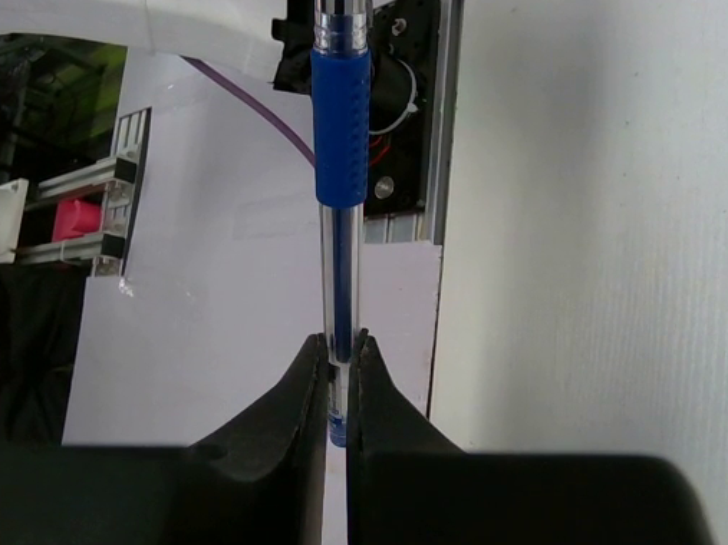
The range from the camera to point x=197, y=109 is 728 millimetres.
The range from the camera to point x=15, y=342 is 906 millimetres.
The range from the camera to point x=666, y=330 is 331 millimetres.
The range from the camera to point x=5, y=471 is 33 millimetres.
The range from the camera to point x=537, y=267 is 391 millimetres.
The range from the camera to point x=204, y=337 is 624 millimetres.
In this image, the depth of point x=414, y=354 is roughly 439 millimetres.
